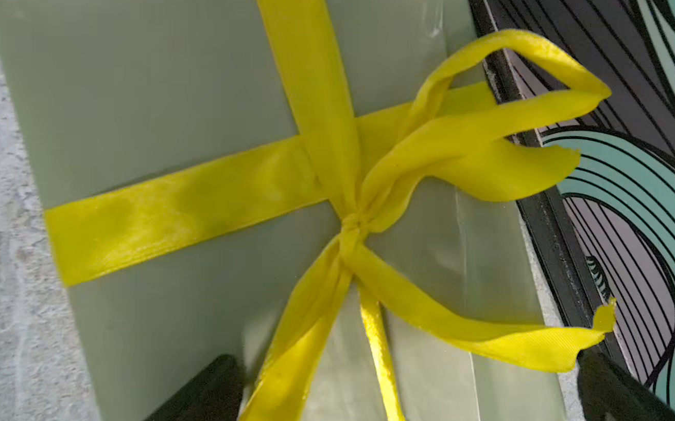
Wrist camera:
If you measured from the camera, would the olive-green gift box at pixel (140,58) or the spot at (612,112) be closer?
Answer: The olive-green gift box at pixel (140,58).
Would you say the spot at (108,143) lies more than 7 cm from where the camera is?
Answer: Yes.
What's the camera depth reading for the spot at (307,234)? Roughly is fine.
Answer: 10 cm.
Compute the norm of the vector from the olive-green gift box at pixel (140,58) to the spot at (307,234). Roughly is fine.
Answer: 6 cm.
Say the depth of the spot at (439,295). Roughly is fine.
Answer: 10 cm.
